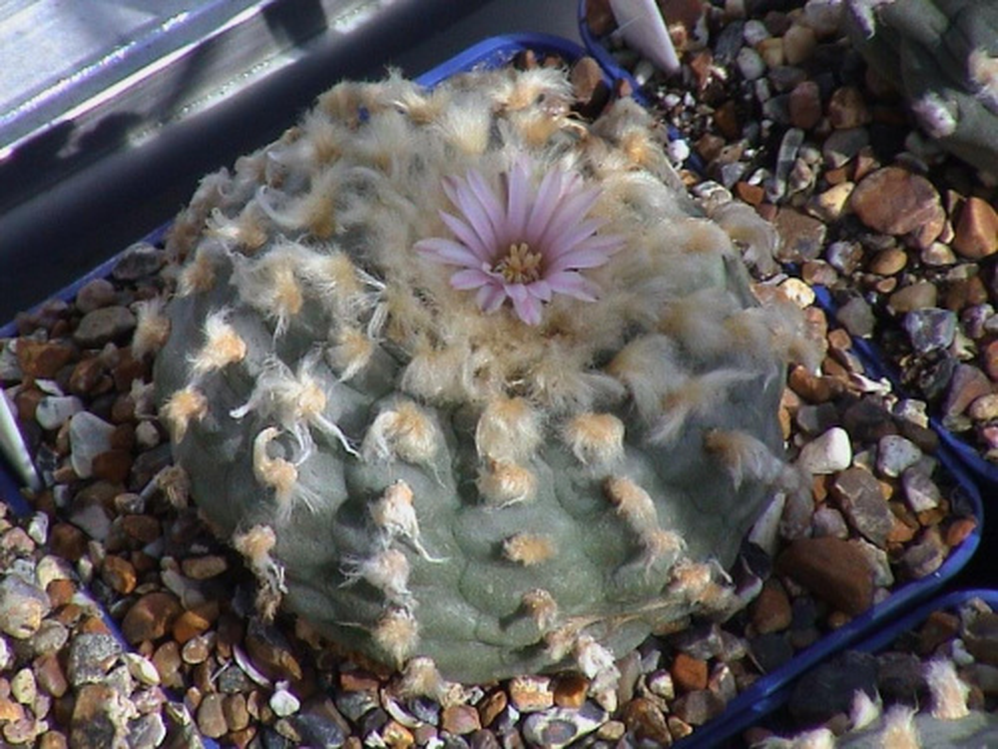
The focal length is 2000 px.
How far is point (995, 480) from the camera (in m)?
0.292
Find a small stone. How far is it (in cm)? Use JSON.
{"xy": [831, 572], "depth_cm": 28.3}
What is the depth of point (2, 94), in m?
0.298
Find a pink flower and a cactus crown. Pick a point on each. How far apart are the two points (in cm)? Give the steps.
Pink flower: at (521, 240), depth ~ 24.2 cm
Cactus crown: at (472, 374), depth ~ 23.6 cm
Difference in the image plane ~ 1.7 cm
Depth difference = 24.2 - 23.6 = 0.6 cm
Distance = sqrt(difference in the image plane**2 + depth difference**2) = sqrt(1.7**2 + 0.6**2) = 1.8 cm
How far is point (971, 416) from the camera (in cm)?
30.0
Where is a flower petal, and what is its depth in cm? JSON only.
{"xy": [517, 204], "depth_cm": 24.0}
